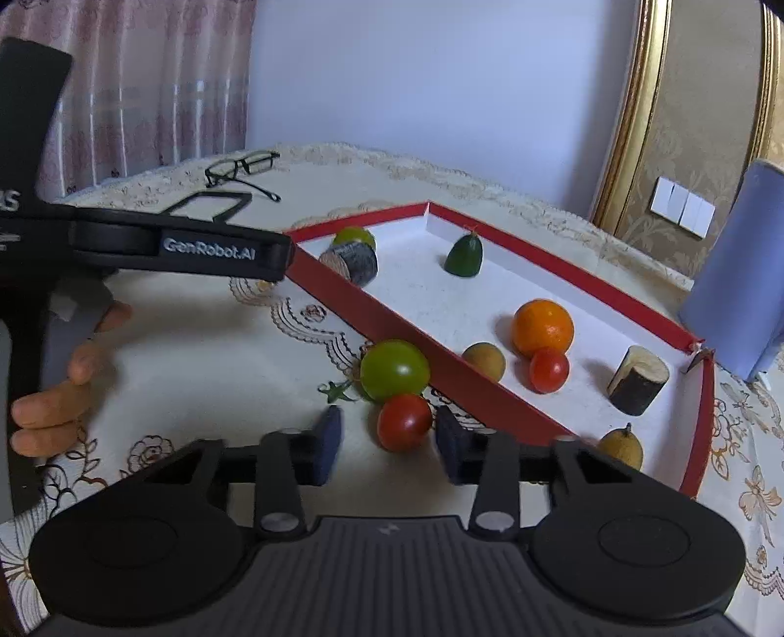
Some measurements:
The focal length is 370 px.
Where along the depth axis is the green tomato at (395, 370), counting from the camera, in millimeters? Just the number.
178
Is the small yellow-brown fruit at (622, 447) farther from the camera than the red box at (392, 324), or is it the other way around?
red box
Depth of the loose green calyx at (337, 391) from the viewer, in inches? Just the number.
7.6
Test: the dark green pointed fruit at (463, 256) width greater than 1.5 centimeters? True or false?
True.
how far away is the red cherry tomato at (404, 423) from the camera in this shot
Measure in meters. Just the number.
0.157
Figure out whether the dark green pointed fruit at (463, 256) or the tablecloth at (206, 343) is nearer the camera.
tablecloth
